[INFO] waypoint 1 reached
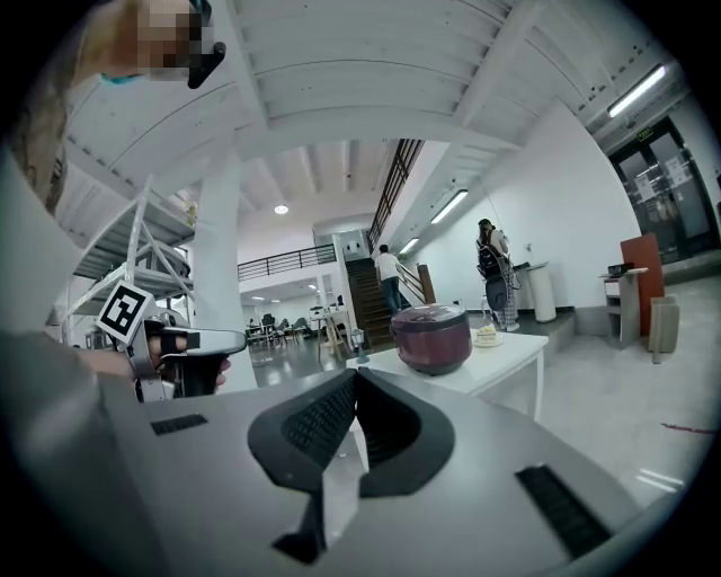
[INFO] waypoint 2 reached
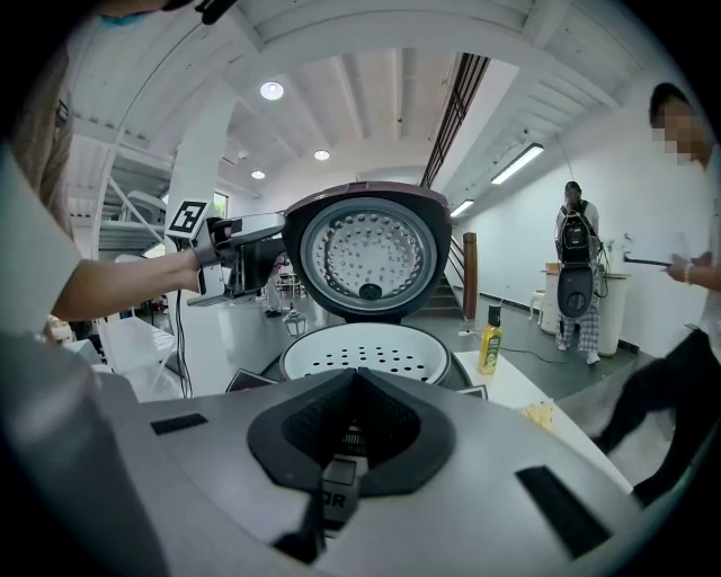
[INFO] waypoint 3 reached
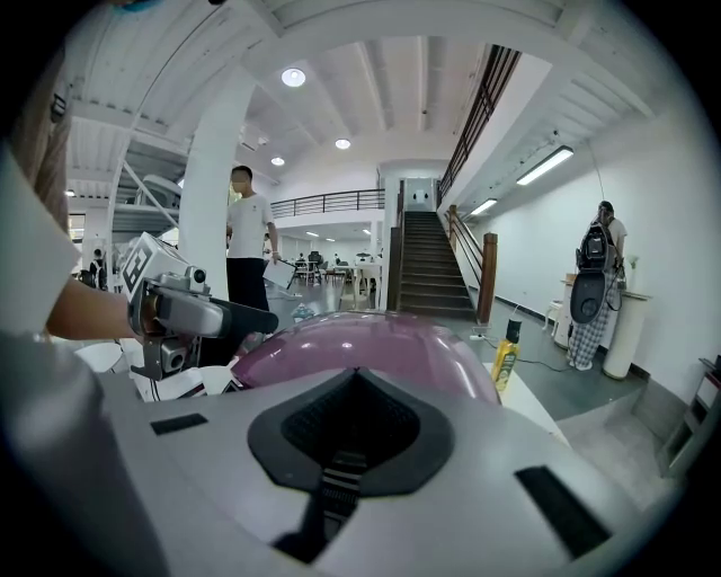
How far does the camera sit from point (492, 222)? 3.80 m
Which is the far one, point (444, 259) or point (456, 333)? point (444, 259)
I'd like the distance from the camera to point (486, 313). 2.13 m
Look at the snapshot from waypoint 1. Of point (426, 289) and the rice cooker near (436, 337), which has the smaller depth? the rice cooker near (436, 337)
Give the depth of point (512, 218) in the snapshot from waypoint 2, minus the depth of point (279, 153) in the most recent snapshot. -3.73 m
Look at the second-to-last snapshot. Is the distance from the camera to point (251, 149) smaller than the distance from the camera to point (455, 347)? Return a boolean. false
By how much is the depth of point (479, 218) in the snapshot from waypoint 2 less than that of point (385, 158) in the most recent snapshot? 2.25 m
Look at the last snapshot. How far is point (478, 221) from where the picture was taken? 4.70 m
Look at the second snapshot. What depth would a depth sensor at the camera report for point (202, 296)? 0.18 m
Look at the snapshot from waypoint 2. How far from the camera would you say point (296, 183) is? 6.90 m
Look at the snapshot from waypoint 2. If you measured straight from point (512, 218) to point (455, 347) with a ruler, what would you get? 2.93 m
